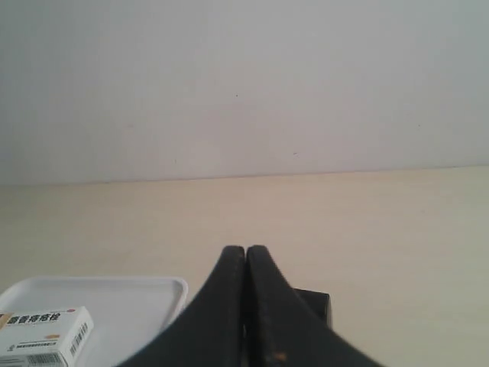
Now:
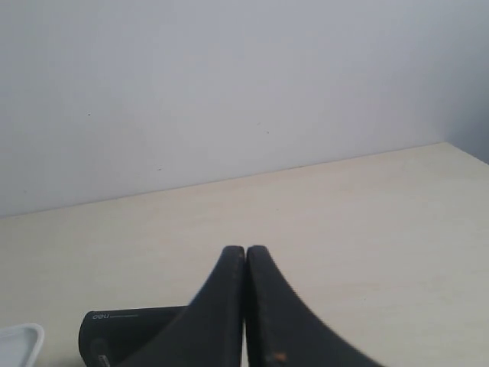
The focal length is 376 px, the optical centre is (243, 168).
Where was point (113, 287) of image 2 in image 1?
hidden
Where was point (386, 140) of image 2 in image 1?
out of view
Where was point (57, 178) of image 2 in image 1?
[204, 151]
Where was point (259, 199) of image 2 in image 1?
[401, 197]
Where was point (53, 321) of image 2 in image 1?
[196, 279]
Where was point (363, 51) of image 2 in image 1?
out of view
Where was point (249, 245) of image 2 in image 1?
[388, 244]
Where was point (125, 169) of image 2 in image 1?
[264, 149]
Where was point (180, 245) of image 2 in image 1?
[313, 231]
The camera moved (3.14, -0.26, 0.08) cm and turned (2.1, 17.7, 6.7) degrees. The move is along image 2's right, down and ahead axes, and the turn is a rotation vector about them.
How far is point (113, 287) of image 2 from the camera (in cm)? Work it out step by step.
Same point in image 1: hidden, so can't triangulate
Depth by eye ≈ 45.6 cm
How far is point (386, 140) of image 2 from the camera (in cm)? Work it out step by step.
Same point in image 1: out of view, so can't triangulate
Depth by eye ≈ 65.4 cm
